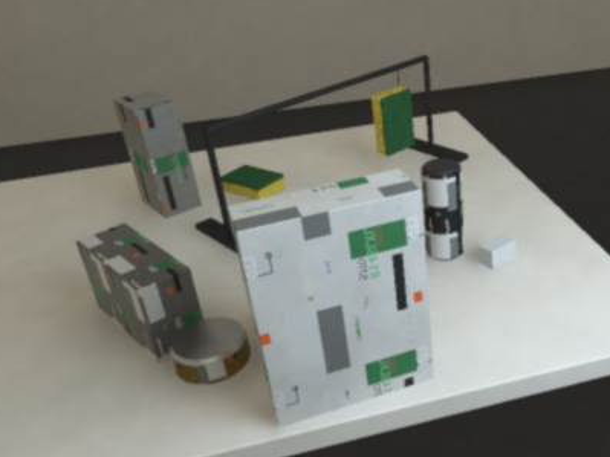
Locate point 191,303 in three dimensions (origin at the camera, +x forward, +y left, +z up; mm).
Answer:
(818, 128, -87)

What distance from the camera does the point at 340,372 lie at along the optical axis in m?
0.677

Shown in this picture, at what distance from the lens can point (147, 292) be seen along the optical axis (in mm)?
780

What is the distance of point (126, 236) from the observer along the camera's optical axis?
0.896 metres

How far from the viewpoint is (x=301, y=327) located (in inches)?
25.32

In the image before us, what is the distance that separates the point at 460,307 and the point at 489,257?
0.321ft

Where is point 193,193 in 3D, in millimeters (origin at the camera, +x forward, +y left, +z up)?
(1171, 180, 58)

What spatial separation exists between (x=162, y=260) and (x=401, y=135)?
512mm

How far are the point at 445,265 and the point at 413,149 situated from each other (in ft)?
1.387

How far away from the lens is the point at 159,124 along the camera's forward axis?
1.102 meters

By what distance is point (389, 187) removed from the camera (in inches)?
24.54

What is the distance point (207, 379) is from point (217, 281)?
21.8 centimetres

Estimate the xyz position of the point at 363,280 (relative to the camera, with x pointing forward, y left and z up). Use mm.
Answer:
(637, -55, -49)

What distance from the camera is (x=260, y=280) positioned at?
2.005 ft

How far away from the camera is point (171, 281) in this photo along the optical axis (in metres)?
0.794

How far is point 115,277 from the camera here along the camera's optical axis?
818mm
